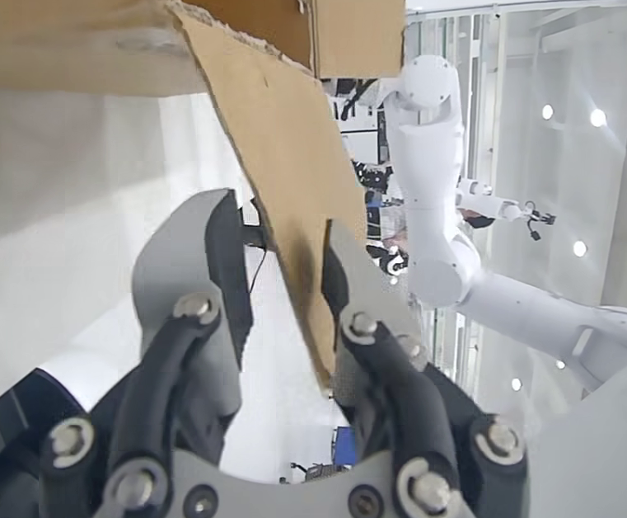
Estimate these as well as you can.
(1) Depth of point (506, 183) from the viewer? Report lengths in m.
Solution: Close to 6.572 m.
(2) How far is point (169, 280) from me, looking through this camera? Report lengths in m.
Solution: 0.097 m or so.
(3) How far does the camera sit from point (403, 427)? Report lengths in m.
Solution: 0.071 m, roughly.
(4) Is it the case that point (40, 426) is closer to the camera than point (620, 369)?
Solution: No
(5) Depth estimate for point (163, 284), please. Report lengths in m.
Solution: It's about 0.096 m away.
(6) What's the camera depth reading for point (499, 112)? Report lengths in m.
Solution: It's 6.192 m away.
